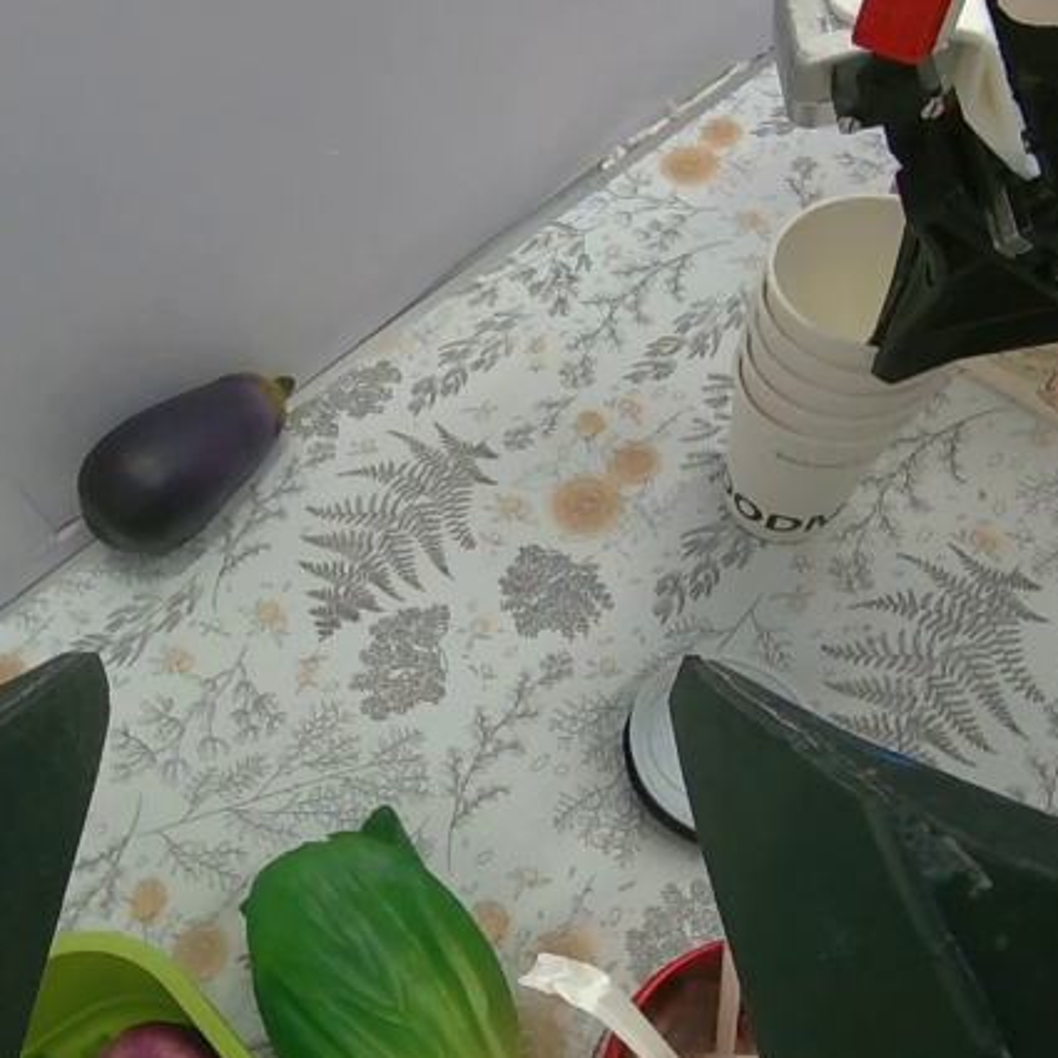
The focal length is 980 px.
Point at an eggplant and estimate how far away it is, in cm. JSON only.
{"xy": [165, 471], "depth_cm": 54.4}
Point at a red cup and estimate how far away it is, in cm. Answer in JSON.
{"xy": [698, 964], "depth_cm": 31.9}
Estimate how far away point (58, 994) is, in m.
0.428
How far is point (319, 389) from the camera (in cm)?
64.0
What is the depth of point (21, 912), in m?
0.118
